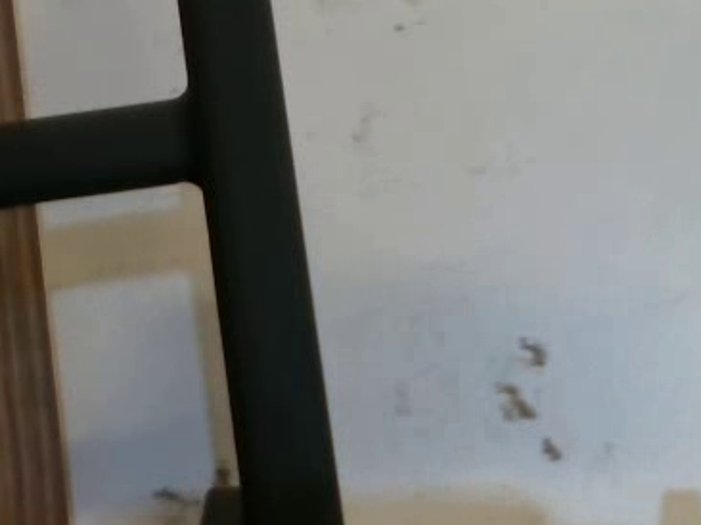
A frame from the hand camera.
Point (518, 41) and the handle at (255, 297): which of them is farther from the lens?
=> Point (518, 41)
distance from camera to point (560, 71) (centimeters)?
=> Around 25.1 cm
From the camera's point of view, is point (401, 307) more than 20 cm away? Yes or no?
=> Yes
Figure out the depth difference between point (682, 190) and the closer point (182, 136)
Answer in centimeters.
=> Around 6.5 cm
Please report the distance between the lens and point (121, 223). Answer in centimeters.
=> Around 25.1 cm
Could you estimate how far point (539, 386) is from the camera (centimeters)?
=> Around 24.0 cm
